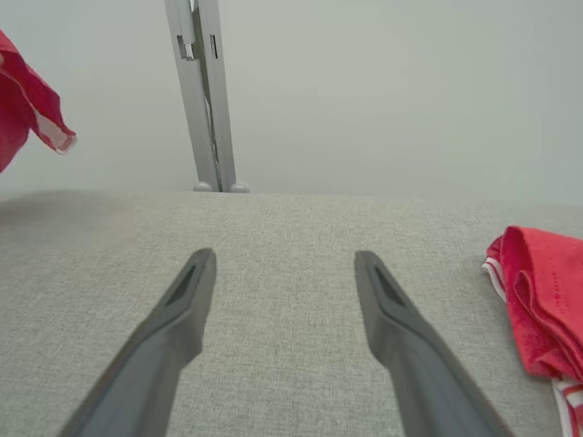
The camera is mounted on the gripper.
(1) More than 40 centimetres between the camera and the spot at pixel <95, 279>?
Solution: no
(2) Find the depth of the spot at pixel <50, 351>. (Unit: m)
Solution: 0.198 metres.
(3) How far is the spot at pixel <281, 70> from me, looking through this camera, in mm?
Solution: 591 millimetres, roughly.
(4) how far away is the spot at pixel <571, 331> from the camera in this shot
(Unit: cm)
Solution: About 18.0 centimetres from the camera.
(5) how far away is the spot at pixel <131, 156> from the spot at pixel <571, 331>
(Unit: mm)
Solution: Best guess: 703 millimetres.
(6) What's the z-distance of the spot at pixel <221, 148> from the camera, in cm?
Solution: It's roughly 67.1 centimetres from the lens.
